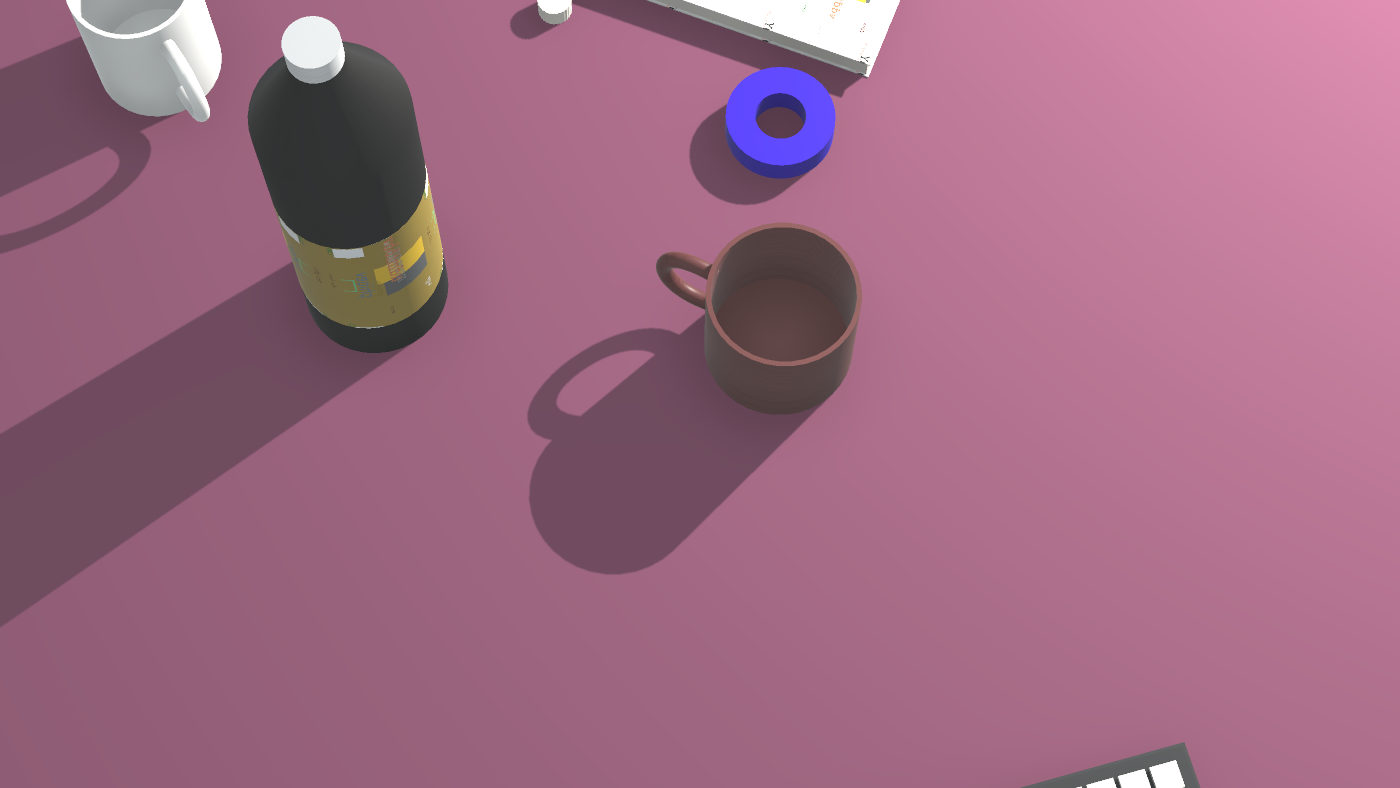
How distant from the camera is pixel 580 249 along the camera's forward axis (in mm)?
1589

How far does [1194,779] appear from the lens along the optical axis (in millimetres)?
1460

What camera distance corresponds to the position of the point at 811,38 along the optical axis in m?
1.625

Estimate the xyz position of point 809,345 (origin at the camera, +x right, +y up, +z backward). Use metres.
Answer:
(0.067, 0.030, -1.564)

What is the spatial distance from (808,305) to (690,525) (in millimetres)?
159

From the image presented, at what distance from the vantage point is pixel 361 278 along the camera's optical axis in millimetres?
1457

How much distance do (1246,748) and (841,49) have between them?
501 millimetres

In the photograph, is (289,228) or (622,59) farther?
(622,59)

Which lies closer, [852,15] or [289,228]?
[289,228]

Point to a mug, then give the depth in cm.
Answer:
[774,315], 157.1 cm

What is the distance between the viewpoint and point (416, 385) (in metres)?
1.556

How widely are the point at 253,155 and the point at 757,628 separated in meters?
0.440

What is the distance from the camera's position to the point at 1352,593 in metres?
1.515

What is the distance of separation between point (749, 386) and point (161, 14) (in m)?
0.461

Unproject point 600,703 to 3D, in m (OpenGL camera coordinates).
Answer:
(-0.058, -0.180, -1.486)

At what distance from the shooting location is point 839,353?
1495mm

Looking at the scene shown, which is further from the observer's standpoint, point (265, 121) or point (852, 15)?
point (852, 15)

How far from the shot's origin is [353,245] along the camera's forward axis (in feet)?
4.643
